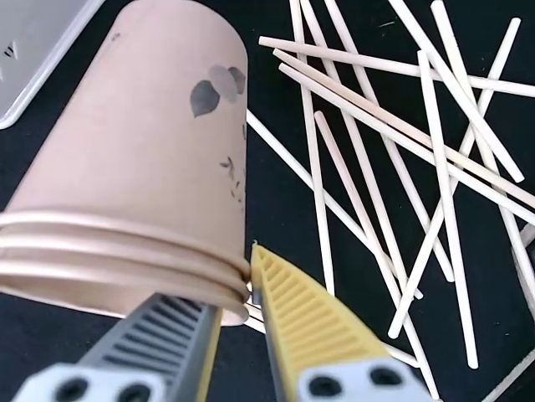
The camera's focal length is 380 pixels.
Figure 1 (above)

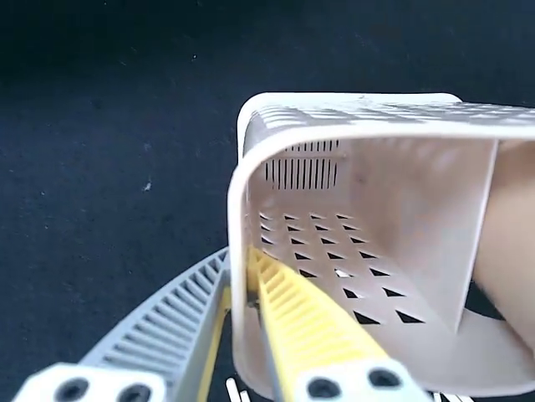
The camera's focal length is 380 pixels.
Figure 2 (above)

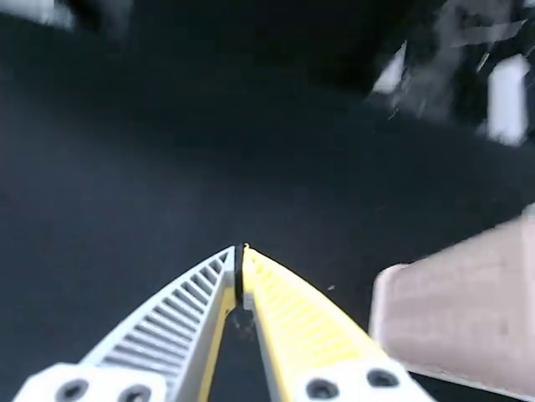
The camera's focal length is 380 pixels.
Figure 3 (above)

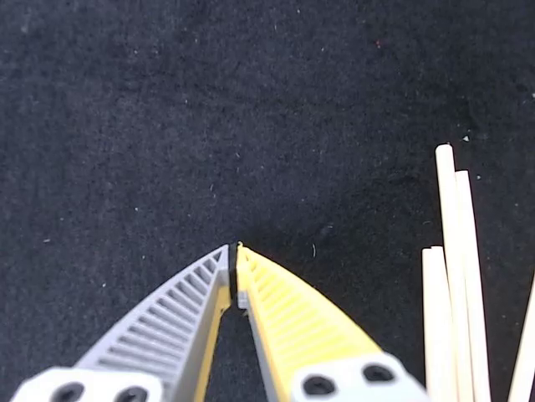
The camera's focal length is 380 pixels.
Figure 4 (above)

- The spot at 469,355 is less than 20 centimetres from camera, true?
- yep
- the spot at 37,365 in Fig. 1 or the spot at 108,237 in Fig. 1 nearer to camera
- the spot at 108,237 in Fig. 1
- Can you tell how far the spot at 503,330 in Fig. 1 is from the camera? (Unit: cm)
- 23.5 centimetres
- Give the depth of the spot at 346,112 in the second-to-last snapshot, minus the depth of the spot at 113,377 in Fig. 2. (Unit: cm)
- 28.8 centimetres
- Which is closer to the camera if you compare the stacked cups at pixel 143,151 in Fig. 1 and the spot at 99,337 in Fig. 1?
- the stacked cups at pixel 143,151 in Fig. 1
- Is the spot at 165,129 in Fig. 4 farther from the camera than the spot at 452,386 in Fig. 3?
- nope
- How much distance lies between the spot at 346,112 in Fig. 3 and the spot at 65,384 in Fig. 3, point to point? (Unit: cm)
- 33.4 centimetres
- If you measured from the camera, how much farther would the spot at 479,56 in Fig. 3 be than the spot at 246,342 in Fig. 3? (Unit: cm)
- 90.2 centimetres
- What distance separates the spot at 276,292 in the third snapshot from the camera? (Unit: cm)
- 10.9 centimetres
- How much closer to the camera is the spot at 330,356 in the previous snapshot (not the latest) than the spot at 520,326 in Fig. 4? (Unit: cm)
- 6.0 centimetres
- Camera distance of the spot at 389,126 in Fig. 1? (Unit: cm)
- 22.0 centimetres
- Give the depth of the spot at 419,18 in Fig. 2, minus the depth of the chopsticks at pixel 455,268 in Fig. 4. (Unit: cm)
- 12.6 centimetres
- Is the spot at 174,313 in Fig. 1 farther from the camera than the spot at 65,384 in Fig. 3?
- yep
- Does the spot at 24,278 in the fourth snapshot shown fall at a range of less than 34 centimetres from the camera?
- yep
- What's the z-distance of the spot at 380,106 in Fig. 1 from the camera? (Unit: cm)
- 22.5 centimetres
